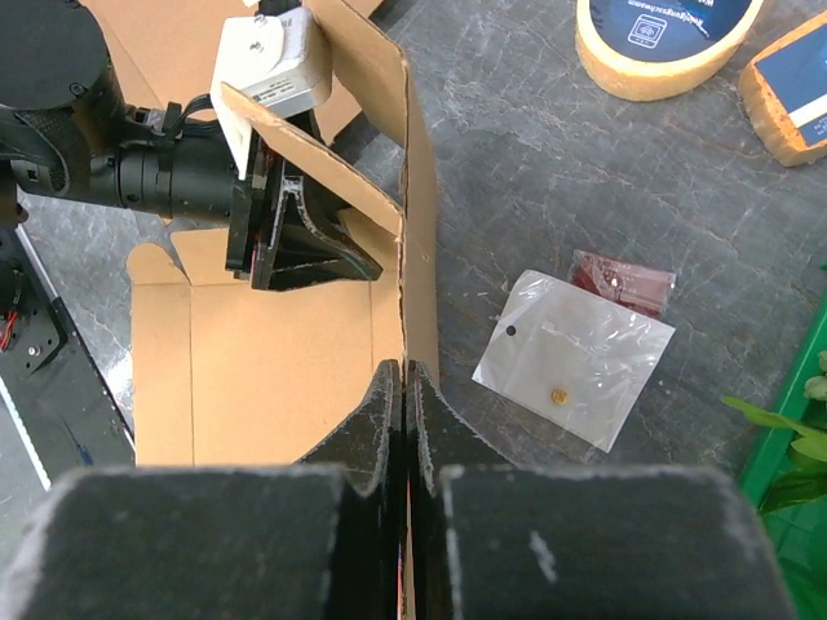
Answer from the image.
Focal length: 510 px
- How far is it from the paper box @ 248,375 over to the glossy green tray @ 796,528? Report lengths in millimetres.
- roughly 390mm
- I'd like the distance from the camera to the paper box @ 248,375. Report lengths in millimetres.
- About 410mm.
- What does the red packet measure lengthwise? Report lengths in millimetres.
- Maybe 65mm.
